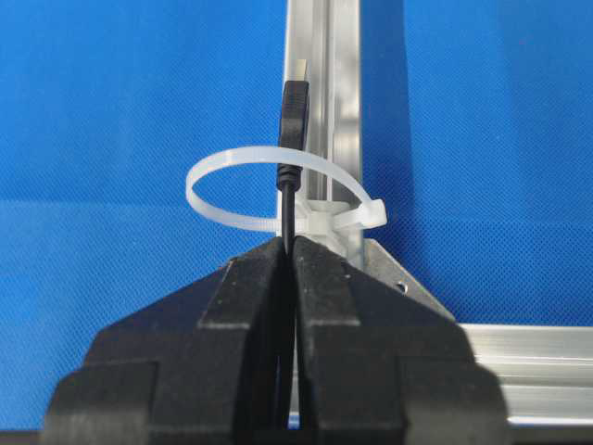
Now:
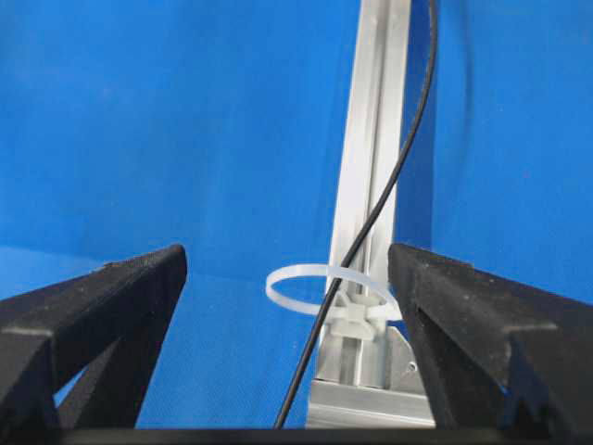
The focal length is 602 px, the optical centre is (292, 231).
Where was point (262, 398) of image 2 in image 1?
hidden
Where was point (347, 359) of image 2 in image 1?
hidden
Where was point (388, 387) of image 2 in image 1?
hidden
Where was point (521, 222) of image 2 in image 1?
[520, 101]
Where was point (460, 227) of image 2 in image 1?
[444, 115]
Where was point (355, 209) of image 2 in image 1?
hidden
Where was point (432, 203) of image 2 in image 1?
[407, 90]
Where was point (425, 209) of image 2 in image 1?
[399, 97]
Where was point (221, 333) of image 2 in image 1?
[150, 275]
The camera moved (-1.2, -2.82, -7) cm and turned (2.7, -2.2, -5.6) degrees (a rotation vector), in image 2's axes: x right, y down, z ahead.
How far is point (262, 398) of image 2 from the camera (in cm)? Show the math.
In image 1: hidden, so can't triangulate
Depth by eye ≈ 28.4 cm
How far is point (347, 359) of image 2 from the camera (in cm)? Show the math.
In image 1: hidden, so can't triangulate
Depth by eye ≈ 26.6 cm
